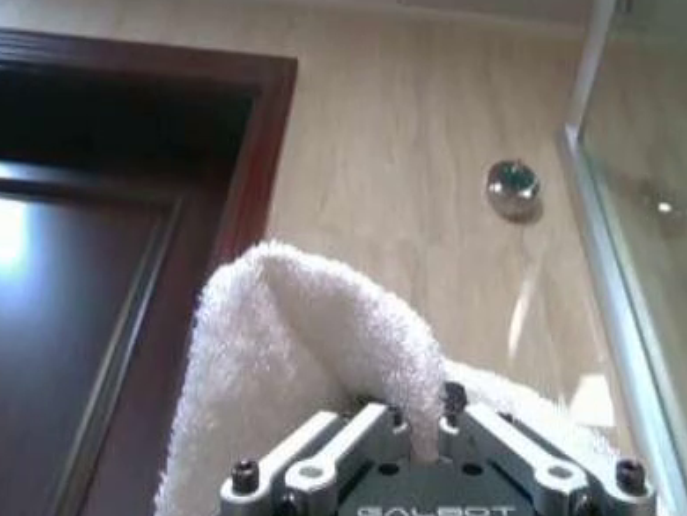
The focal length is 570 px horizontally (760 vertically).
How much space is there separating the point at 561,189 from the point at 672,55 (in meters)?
0.27

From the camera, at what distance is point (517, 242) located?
92.5cm

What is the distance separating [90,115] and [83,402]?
0.48 metres

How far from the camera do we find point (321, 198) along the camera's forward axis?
3.185 feet

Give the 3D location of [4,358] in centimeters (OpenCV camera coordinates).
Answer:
(-50.2, 11.0, 89.6)

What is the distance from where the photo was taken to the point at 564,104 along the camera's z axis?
45.50 inches

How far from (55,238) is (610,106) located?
0.99 m

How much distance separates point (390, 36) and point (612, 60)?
1.664 ft

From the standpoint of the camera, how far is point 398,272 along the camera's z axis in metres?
0.88

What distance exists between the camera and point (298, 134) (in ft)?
3.52

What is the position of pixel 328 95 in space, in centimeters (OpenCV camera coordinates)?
(-2.8, -24.7, 114.4)

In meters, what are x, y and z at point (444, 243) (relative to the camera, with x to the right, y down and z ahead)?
(0.166, -0.019, 0.916)

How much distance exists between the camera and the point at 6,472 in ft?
2.61

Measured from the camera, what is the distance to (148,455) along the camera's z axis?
2.638ft

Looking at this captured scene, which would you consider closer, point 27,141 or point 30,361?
point 30,361

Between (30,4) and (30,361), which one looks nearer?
(30,361)

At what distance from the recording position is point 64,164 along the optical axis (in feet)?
3.83

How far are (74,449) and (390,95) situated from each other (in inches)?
28.43

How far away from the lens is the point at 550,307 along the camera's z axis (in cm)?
84.8

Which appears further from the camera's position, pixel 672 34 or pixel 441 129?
pixel 441 129

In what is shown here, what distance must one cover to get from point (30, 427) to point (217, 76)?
56.0cm
